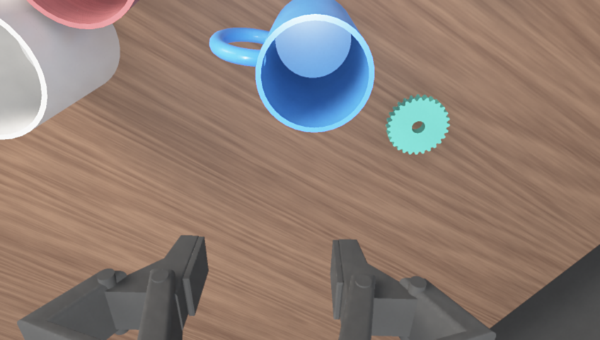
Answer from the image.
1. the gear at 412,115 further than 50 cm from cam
Nope
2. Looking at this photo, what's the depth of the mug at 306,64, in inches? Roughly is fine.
~13 in
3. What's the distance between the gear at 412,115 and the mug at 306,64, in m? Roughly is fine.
~0.10 m
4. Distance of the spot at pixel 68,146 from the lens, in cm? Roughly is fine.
~37 cm
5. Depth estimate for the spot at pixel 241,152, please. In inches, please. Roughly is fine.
~15 in
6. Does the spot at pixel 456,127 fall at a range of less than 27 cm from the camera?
Nope
